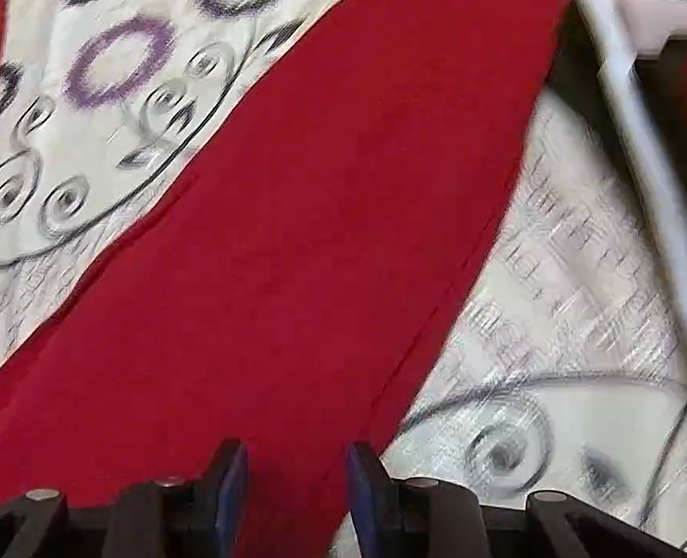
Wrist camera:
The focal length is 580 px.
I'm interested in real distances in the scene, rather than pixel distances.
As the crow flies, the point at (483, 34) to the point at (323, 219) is 10.8 cm.
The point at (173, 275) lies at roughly 20.5 cm from the camera.
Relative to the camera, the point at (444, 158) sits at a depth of 20.7 cm.
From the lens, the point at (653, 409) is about 15.9 cm away.
